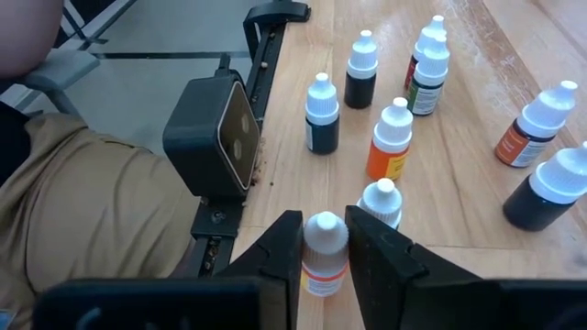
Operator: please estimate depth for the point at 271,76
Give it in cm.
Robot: The camera is 23.4 centimetres from the point at 271,76.
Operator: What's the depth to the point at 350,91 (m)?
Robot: 0.192 metres.
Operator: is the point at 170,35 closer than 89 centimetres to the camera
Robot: No.
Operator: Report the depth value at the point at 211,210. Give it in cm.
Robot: 15.8 centimetres, roughly.
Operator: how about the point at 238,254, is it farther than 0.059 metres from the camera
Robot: Yes.
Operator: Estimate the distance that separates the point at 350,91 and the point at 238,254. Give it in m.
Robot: Looks like 0.121 metres.
